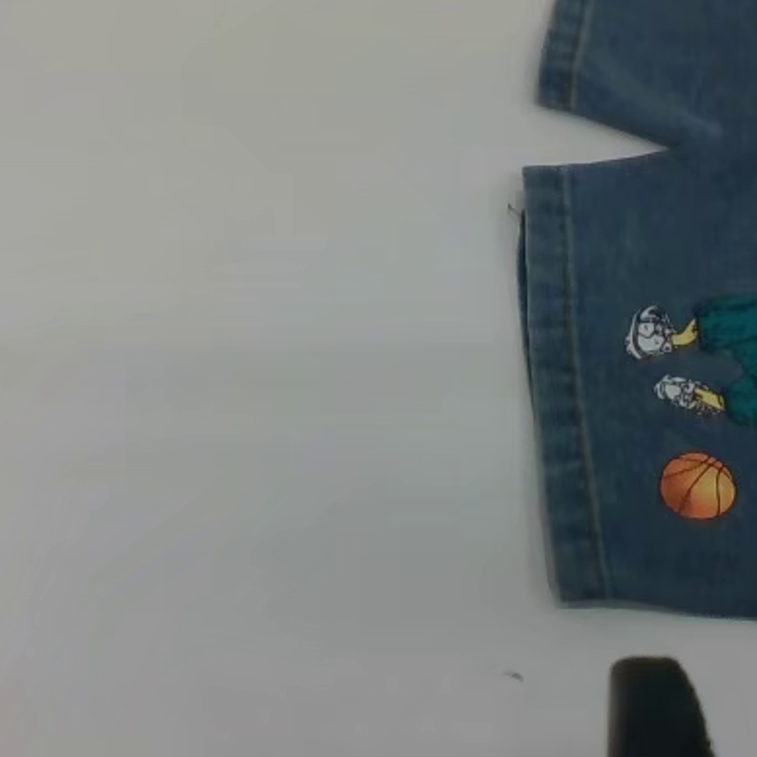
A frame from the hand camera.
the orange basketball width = 0.027 metres.
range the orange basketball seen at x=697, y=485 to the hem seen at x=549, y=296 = 0.104 metres.
